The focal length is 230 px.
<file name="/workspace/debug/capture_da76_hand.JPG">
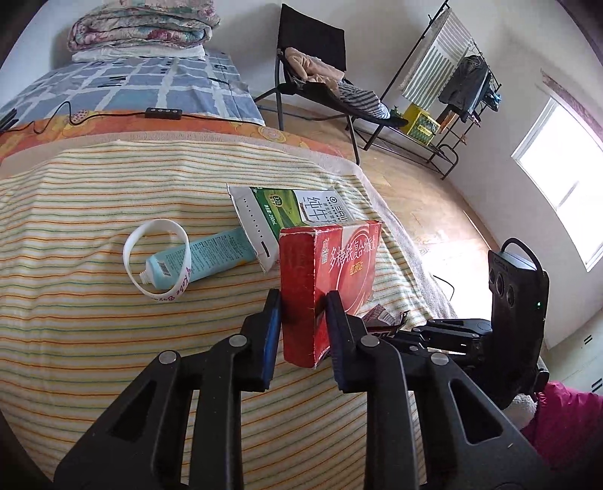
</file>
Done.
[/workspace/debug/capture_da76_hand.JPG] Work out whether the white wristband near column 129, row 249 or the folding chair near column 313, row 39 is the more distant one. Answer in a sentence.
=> The folding chair sits farther back.
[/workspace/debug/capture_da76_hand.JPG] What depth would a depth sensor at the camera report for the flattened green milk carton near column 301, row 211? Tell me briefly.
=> Close to 229 mm.
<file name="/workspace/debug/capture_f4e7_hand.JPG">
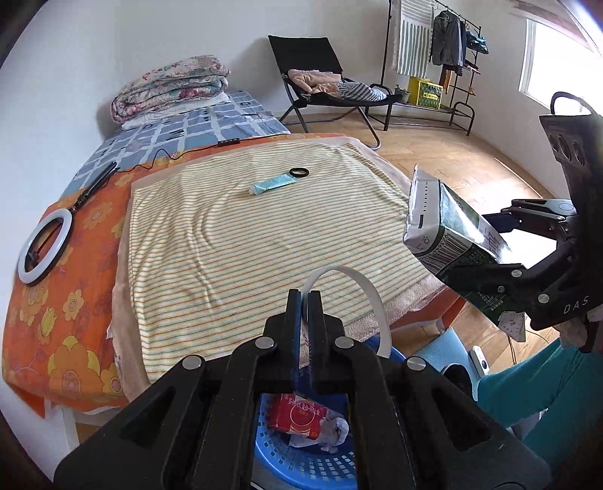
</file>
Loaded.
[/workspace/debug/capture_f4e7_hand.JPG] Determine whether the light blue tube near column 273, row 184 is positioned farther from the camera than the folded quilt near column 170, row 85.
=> No.
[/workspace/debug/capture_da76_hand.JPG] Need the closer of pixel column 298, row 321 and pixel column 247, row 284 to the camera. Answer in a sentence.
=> It looks like pixel column 298, row 321 is nearer.
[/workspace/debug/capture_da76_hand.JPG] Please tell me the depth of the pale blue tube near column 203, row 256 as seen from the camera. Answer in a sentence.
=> I'd say 173 mm.
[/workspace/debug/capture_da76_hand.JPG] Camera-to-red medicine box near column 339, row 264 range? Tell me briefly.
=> 134 mm, roughly.
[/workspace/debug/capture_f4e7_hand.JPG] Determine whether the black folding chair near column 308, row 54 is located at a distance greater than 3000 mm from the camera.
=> No.
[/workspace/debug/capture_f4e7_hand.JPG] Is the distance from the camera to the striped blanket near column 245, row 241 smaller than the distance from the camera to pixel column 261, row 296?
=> No.
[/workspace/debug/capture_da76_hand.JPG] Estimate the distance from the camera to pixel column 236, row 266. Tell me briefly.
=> 191 mm from the camera.
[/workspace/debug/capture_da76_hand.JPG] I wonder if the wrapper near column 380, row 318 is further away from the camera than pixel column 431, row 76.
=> No.
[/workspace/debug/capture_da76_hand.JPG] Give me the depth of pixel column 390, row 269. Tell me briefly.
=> About 284 mm.
